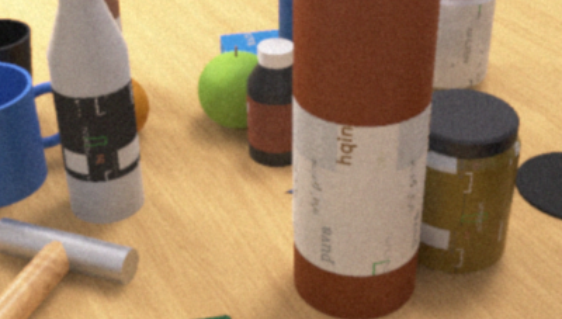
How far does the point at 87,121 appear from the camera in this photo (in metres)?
0.656

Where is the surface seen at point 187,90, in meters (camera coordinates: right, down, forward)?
(-0.094, -0.069, 0.889)

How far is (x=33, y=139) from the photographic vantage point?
727mm

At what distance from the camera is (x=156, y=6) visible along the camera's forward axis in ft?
3.493

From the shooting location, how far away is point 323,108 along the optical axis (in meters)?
0.532

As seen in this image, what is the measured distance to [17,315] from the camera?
0.595 m

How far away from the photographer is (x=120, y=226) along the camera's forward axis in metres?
0.704

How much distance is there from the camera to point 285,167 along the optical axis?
0.772m

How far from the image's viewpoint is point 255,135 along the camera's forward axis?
76.4 centimetres

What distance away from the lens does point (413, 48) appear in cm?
50.9
